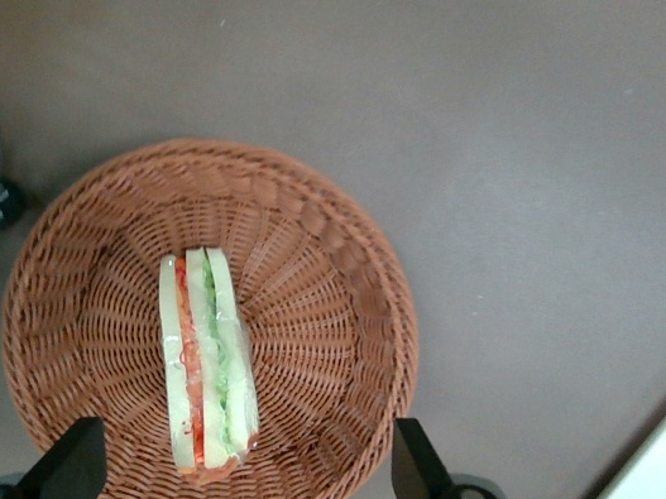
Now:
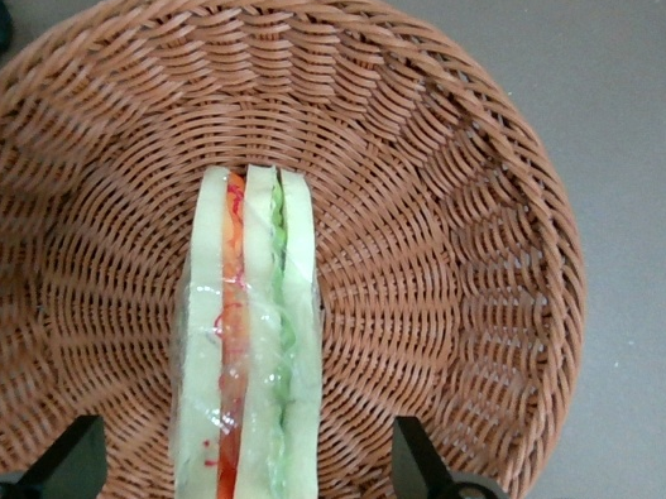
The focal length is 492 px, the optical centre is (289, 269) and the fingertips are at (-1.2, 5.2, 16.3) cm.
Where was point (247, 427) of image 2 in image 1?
[205, 410]
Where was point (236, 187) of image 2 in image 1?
[181, 268]
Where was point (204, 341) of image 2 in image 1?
[174, 369]
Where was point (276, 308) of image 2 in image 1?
[213, 340]
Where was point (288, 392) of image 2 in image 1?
[226, 386]
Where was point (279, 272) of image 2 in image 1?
[213, 317]
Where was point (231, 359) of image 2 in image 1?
[191, 375]
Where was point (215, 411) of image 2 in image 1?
[186, 405]
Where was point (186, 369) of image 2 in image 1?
[168, 385]
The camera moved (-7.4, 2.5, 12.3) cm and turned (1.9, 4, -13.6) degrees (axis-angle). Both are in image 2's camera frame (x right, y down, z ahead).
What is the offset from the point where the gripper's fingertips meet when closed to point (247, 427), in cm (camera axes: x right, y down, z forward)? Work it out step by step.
In image 1: (205, 410)
Lens distortion: small
Without the rotation = (205, 410) rotated by (-1.9, -4, 13.6) degrees = (135, 402)
Disparity in x = 135 − 247 = -112 px
Pixels from centre = 135 − 289 = -154 px
Depth = (focal length × move right − pixels from centre × move ahead) / disparity = (492 × (-7.4) − (-154) × 12.3) / (-112) = (-3640.8 − (-1894.2)) / (-112) = -1746.6 / (-112) = 15.6 cm
Right of the camera = (x − centre x) × depth / focal length = (247 − 289) × 15.6 / 492 = -1.3 cm
Down from the camera = (y − centre y) × depth / focal length = (427 − 269) × 15.6 / 492 = 5.0 cm
Offset = (right, down, depth) − fingertips = (-1.3, 5.0, 15.6) − (-1.2, 5.2, 16.3) = (-0.1, -0.2, -0.7) cm
If I closed now, would that point be between the fingertips? yes
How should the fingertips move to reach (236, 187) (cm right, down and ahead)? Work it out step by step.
In image 1: (181, 268)
Lens distortion: small
Without the rotation = (181, 268) rotated by (-1.9, -4, 13.6) degrees = (146, 254)
Disparity in x = 146 − 236 = -90 px
Pixels from centre = 146 − 289 = -143 px
Depth = (focal length × move right − pixels from centre × move ahead) / disparity = (492 × (-7.4) − (-143) × 12.3) / (-90) = (-3640.8 − (-1758.9)) / (-90) = -1881.9 / (-90) = 20.9 cm
Right of the camera = (x − centre x) × depth / focal length = (236 − 289) × 20.9 / 492 = -2.3 cm
Down from the camera = (y − centre y) × depth / focal length = (187 − 269) × 20.9 / 492 = -3.5 cm
Offset = (right, down, depth) − fingertips = (-2.3, -3.5, 20.9) − (-1.2, 5.2, 16.3) = (-1.1, -8.7, 4.6) cm
If I closed now, would that point be between the fingertips? no
